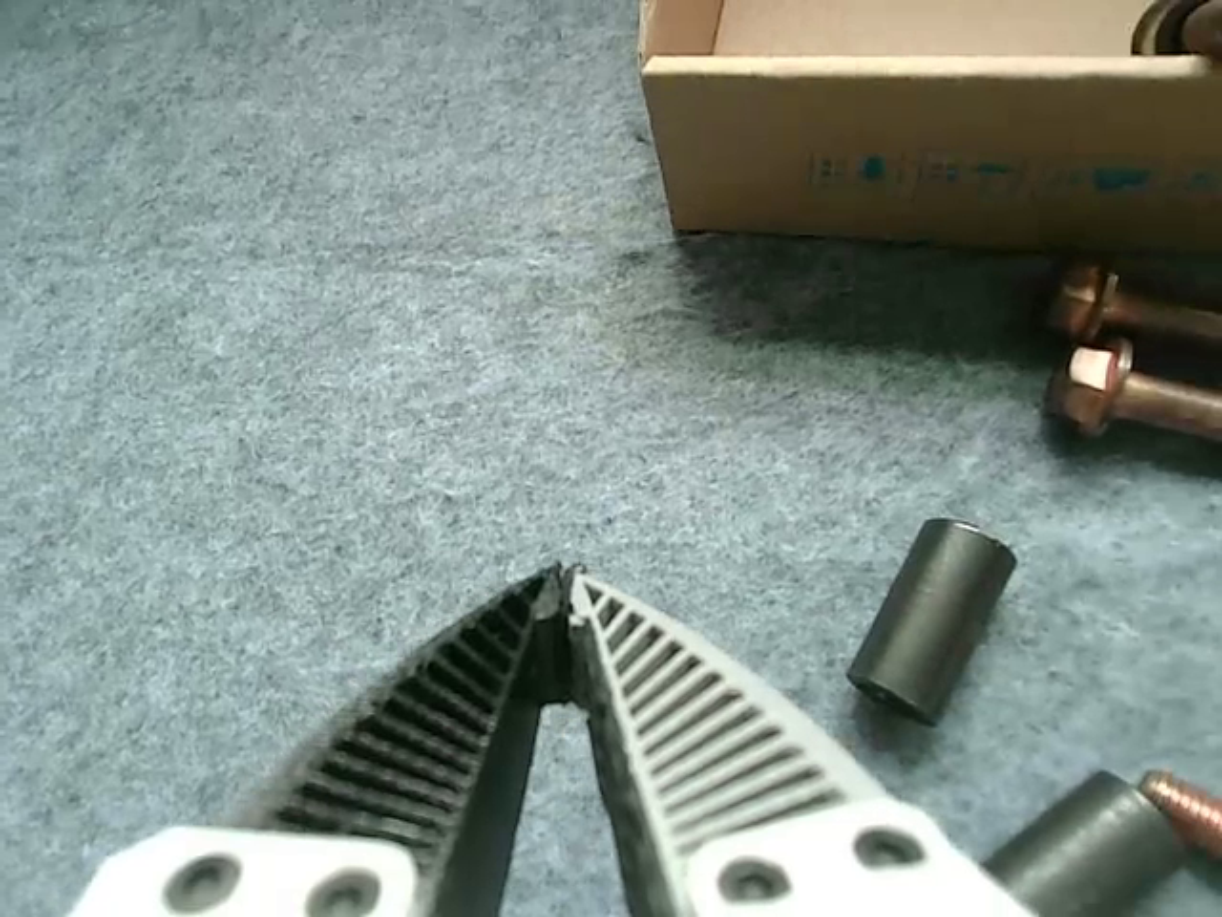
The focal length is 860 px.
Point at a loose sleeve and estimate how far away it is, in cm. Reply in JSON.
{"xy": [930, 623], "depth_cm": 15.1}
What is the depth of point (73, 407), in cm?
22.9
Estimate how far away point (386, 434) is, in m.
0.206
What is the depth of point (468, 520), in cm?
19.3
